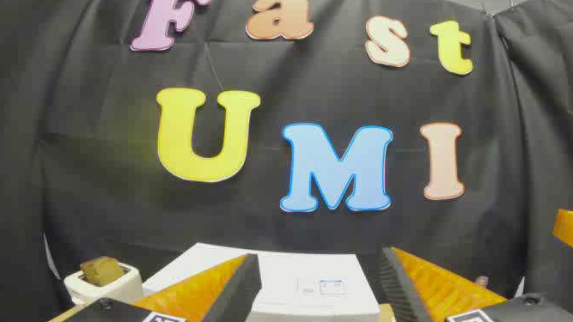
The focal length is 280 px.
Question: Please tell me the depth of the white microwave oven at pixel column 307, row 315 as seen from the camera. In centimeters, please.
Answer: Roughly 42 cm.

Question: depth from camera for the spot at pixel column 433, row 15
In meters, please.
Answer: Roughly 0.95 m.

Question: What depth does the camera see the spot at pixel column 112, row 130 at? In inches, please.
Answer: Roughly 32 in.

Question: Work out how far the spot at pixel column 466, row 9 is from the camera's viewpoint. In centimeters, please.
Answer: Roughly 94 cm.

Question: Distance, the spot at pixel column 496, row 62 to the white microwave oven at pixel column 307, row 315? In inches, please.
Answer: Roughly 51 in.

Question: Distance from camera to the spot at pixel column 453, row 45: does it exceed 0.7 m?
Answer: Yes.

